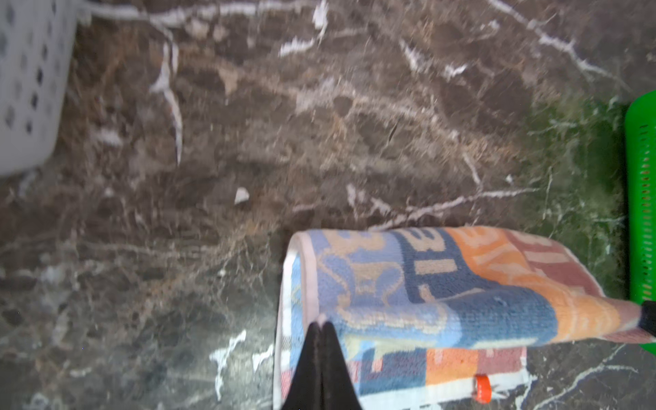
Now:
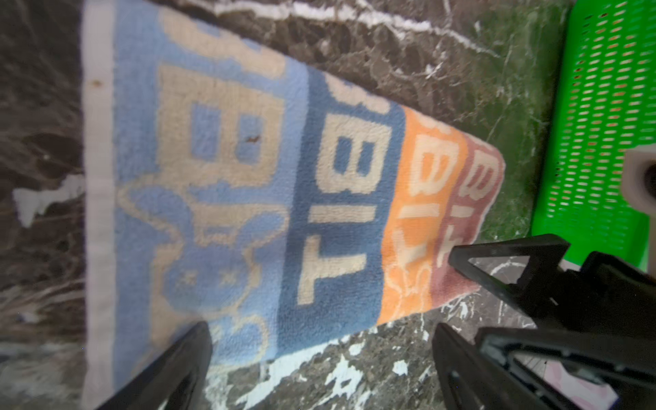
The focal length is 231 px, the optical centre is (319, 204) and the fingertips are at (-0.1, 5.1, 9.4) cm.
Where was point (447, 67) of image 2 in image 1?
[484, 217]
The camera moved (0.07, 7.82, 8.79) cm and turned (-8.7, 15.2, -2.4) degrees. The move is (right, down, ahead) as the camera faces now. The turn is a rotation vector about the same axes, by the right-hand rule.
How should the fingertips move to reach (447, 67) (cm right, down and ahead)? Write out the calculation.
Same point in image 1: (484, 217)
Lens distortion: small, but non-square pixels can throw off triangulation
Depth ≈ 17.5 cm
Right of the camera ≈ 9.7 cm
Down from the camera ≈ -9.8 cm
Offset = (right, down, depth) - fingertips = (9.7, -9.8, 17.5) - (-0.1, 5.1, 9.4) = (9.8, -14.9, 8.1) cm
Between the fingers? no
